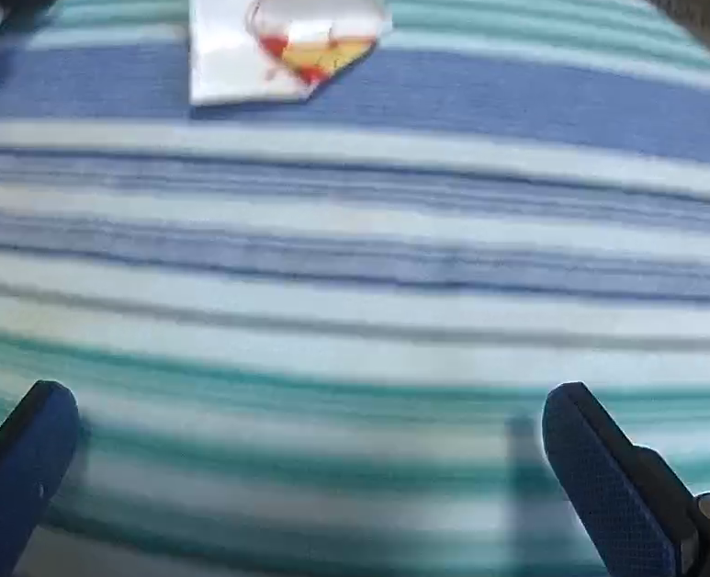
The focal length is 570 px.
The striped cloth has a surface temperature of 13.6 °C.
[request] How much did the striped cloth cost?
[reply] Can't tell from the photo
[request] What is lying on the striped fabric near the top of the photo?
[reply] A white piece with a red and yellow print
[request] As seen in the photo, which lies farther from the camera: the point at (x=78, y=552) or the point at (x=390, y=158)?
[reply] The point at (x=390, y=158).
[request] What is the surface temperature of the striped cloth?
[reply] 13.6 °C
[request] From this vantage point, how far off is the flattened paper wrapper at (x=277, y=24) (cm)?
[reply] 19.5 centimeters.
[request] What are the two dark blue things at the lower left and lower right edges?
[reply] The gripper's fingers
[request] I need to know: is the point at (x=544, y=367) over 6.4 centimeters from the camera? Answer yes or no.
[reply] Yes.
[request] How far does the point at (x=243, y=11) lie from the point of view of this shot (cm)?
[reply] 19.2 centimeters.
